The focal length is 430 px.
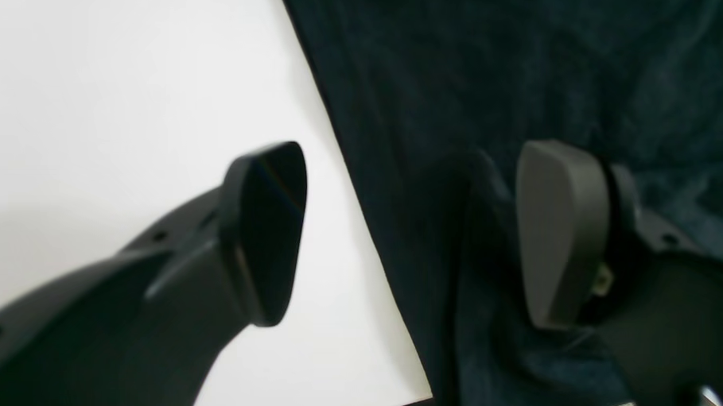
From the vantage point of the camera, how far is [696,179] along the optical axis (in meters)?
0.201

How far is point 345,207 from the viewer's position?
207mm

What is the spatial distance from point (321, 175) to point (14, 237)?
0.149 meters

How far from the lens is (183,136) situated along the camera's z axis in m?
0.210

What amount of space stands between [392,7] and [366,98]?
0.041 meters

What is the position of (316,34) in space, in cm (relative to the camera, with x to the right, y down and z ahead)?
(-1.8, -7.3, 19.2)

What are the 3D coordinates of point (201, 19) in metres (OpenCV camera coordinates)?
(-0.069, -0.081, 0.201)

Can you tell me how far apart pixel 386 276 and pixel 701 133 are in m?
0.175

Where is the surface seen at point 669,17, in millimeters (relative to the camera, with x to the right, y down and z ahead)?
(143, -86, 180)

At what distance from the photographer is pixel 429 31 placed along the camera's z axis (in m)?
0.187

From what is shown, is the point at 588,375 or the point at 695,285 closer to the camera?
the point at 695,285

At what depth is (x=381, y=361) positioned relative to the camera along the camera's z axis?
0.725 feet

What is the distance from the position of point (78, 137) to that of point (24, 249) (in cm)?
6.1

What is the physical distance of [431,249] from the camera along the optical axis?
8.23 inches

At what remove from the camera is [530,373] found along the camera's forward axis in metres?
0.219

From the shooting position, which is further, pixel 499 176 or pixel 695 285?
pixel 499 176

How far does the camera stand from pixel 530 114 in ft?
0.639

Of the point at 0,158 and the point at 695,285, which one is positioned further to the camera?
the point at 0,158

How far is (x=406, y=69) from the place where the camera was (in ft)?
0.630

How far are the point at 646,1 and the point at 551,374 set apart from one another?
0.621ft

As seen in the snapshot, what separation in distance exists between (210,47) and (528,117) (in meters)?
0.148
